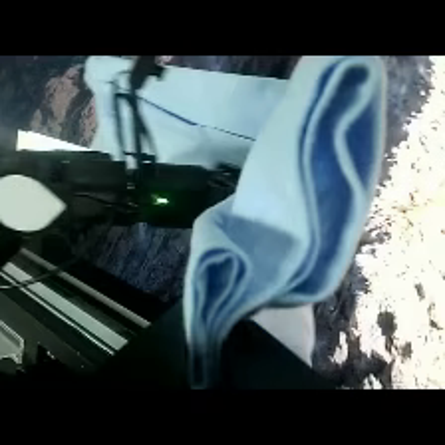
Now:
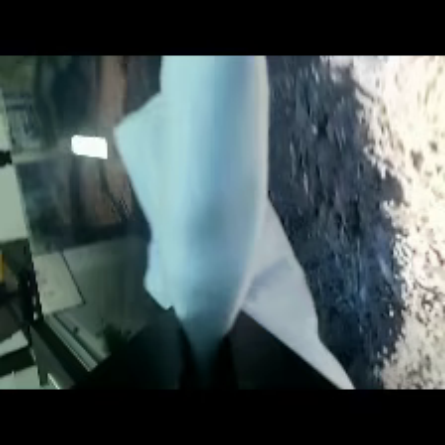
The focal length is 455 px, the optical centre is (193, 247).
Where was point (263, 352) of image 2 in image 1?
on the gripper
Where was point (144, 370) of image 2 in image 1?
on the gripper
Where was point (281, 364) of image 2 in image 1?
on the gripper
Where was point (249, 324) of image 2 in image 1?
on the gripper
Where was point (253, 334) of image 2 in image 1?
on the gripper
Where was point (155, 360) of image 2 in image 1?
on the gripper
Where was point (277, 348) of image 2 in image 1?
on the gripper
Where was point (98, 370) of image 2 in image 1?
on the gripper
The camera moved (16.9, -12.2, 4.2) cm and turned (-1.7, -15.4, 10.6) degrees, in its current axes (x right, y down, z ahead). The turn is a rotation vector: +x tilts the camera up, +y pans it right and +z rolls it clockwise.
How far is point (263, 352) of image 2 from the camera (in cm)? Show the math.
Match in image 1: it moves with the camera, so can't triangulate
Depth by eye: about 11.6 cm
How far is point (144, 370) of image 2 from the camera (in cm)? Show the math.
Match in image 1: it moves with the camera, so can't triangulate
Depth by eye: about 10.3 cm
